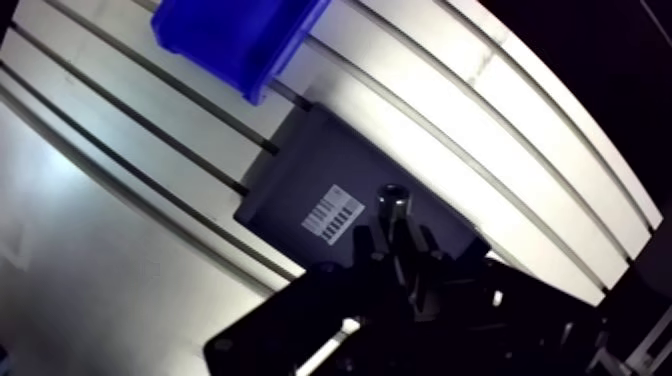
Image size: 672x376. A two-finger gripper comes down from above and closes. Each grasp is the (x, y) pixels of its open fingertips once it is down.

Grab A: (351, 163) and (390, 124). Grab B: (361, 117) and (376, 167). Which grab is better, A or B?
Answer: A

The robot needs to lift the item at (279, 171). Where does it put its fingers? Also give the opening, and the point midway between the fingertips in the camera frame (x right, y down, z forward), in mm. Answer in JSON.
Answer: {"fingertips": [[243, 166], [301, 180]], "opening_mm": 54, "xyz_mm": [-44, -17, 341]}

